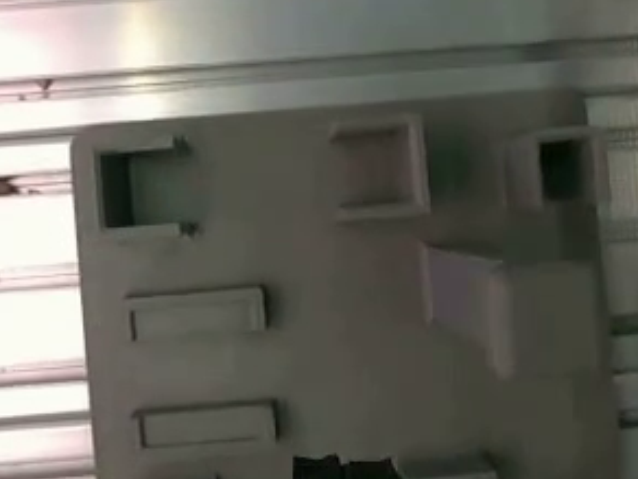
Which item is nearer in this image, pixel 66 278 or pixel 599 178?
pixel 599 178

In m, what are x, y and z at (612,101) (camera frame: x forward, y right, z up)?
(0.372, 0.126, 0.060)

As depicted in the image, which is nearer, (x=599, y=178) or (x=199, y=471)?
(x=599, y=178)

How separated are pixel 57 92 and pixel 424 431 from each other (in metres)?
0.21

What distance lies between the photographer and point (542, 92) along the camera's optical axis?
36.6 centimetres

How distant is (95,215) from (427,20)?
0.530 ft

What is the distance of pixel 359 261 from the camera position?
361mm

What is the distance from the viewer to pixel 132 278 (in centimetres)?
35.6

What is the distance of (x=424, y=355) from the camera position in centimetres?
36.5

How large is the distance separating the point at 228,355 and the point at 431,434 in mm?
90

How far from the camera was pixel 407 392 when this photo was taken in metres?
0.36

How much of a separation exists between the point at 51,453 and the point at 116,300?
72 mm

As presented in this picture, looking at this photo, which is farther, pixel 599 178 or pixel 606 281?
pixel 606 281

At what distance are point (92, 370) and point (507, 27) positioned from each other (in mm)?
226

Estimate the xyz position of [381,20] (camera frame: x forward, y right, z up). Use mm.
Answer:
(365, 26, 93)

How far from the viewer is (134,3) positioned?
358 millimetres

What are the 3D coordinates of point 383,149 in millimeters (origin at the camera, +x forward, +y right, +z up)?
(358, 26, 37)

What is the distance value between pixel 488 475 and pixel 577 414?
2.08 inches

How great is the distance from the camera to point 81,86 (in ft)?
1.19

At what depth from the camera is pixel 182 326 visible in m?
0.35

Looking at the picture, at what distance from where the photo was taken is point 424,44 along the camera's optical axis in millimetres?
366
